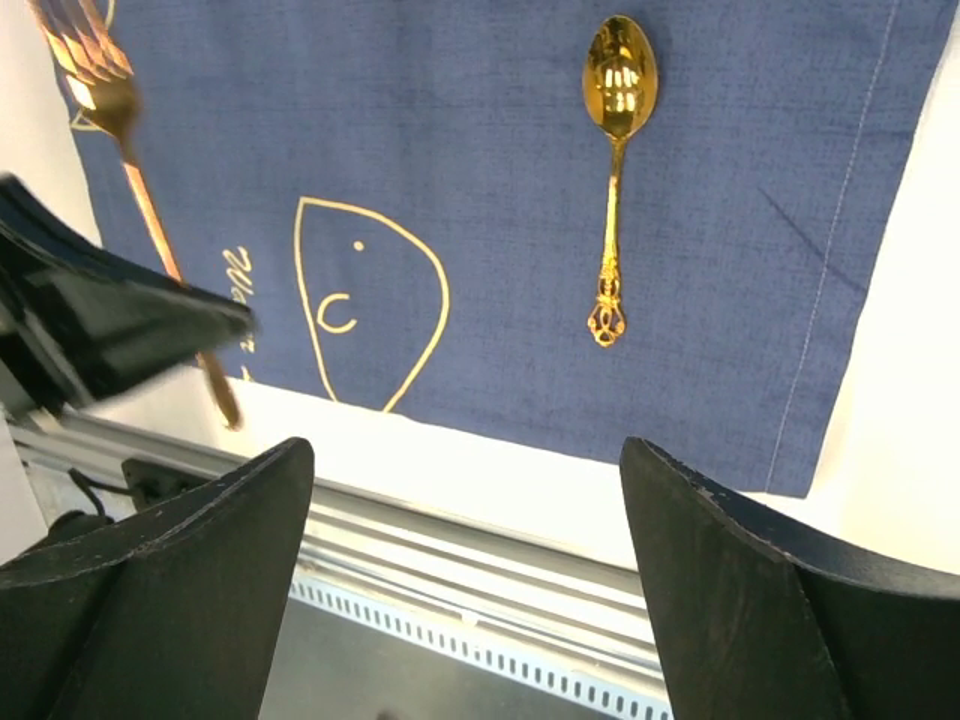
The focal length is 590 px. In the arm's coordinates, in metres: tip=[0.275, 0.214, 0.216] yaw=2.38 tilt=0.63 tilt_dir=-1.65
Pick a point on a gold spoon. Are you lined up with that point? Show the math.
Gold spoon: at (621, 63)
Going straight down, the gripper lands at: (623, 273)
Offset right in the image ≈ -0.005 m
Offset up in the image ≈ 0.100 m
Image right, in the arm's axes = (cos(yaw), sin(yaw)) = (cos(2.38), sin(2.38)) = (-0.724, 0.690)
Image up, in the arm's axes = (-sin(yaw), cos(yaw)) = (-0.690, -0.724)
Move = offset right * image right + offset up * image up = -0.005 * (-0.724, 0.690) + 0.100 * (-0.690, -0.724) = (-0.065, -0.076) m
Target = tip + move = (0.275, 0.214) + (-0.065, -0.076) = (0.210, 0.138) m
Distance to move = sqrt((-0.065)^2 + (-0.076)^2) = 0.100 m
Lined up (within 0.02 m)? 0.100 >= 0.02, so no
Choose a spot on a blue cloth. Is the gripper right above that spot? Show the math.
Blue cloth: at (441, 149)
Going straight down, the gripper lands at: (623, 273)
Offset right in the image ≈ -0.107 m
Offset up in the image ≈ 0.060 m
Image right, in the arm's axes = (cos(yaw), sin(yaw)) = (cos(2.38), sin(2.38)) = (-0.724, 0.690)
Image up, in the arm's axes = (-sin(yaw), cos(yaw)) = (-0.690, -0.724)
Move = offset right * image right + offset up * image up = -0.107 * (-0.724, 0.690) + 0.060 * (-0.690, -0.724) = (0.036, -0.117) m
Target = tip + move = (0.275, 0.214) + (0.036, -0.117) = (0.311, 0.097) m
Distance to move = sqrt(0.036^2 + (-0.117)^2) = 0.122 m
Lined up (within 0.02 m)? 0.122 >= 0.02, so no
